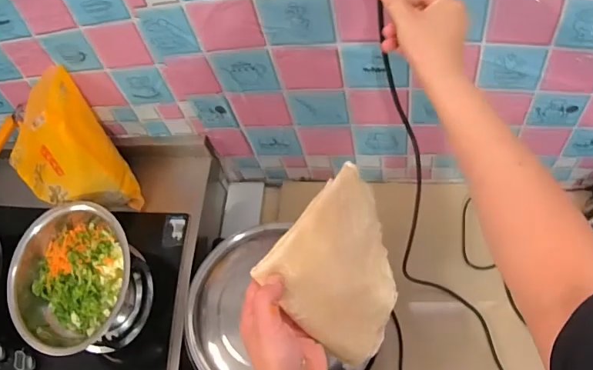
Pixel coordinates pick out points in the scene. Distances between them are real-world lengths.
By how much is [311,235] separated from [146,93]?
0.505m

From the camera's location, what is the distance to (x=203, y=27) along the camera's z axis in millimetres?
628

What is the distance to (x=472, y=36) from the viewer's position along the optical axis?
1.930 ft

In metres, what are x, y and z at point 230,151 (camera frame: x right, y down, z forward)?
(-0.134, -0.067, 0.953)

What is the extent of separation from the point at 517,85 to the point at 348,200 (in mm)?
398

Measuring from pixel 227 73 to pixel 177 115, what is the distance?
18.6 centimetres

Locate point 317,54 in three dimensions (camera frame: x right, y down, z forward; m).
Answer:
(0.027, -0.186, 0.660)

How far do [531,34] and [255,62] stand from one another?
401 mm

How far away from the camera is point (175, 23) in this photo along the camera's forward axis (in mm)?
627

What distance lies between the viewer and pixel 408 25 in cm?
42.5

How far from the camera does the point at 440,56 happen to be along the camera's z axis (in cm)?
40.4

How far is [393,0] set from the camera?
431 mm

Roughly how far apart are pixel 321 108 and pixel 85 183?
0.447 metres

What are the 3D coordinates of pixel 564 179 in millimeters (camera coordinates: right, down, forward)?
(571, -11, 896)

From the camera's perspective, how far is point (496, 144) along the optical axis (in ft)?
1.186

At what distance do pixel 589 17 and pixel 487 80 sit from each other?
0.195 meters

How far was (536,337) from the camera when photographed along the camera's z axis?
1.048 feet

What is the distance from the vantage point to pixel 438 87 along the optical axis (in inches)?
15.70
